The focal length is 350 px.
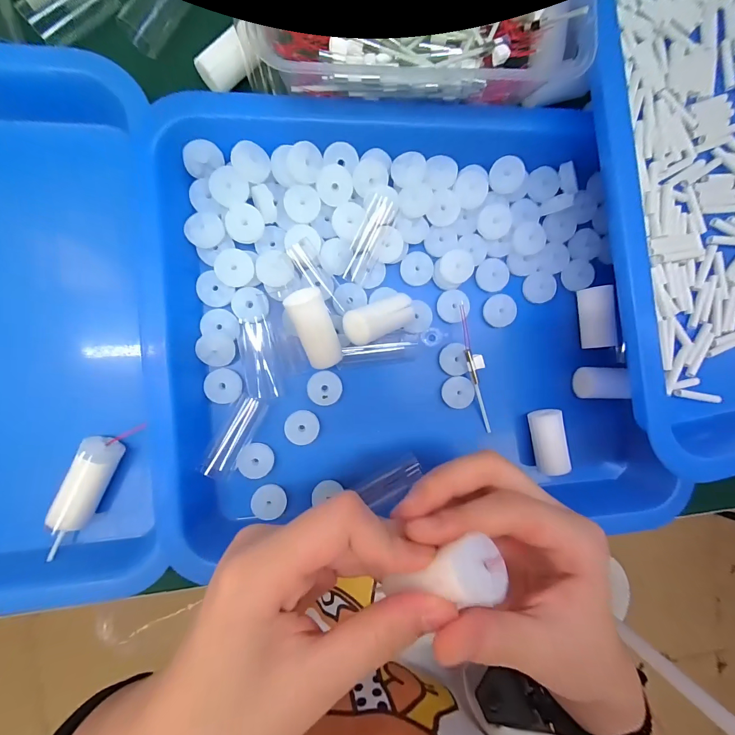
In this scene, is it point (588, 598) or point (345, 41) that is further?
point (345, 41)

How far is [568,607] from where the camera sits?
144 millimetres

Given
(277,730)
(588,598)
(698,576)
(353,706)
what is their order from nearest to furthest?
(277,730), (588,598), (353,706), (698,576)

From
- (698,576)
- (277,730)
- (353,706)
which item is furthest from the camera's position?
(698,576)

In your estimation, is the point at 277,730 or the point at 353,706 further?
the point at 353,706

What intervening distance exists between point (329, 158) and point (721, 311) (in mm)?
259

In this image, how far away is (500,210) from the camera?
216 mm

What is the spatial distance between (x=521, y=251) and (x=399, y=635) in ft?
0.715

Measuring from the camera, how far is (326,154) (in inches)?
7.89

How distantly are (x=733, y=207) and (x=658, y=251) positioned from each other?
6.9 centimetres

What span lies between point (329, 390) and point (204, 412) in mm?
76

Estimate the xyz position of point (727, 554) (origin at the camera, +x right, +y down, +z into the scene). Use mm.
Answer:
(1188, 616, 1143)

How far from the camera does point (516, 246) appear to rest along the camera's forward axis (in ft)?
0.740

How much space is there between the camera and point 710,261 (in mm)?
215

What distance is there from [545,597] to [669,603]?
1693mm

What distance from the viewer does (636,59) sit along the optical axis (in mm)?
206

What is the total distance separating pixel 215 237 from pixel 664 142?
27.2cm

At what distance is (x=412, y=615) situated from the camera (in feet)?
0.403

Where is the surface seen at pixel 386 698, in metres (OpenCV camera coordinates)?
(0.013, 0.226, 0.237)

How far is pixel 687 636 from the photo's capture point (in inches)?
48.12

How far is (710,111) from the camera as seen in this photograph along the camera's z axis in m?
0.215

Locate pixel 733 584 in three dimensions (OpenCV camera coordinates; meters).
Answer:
(1.220, 0.723, 1.156)
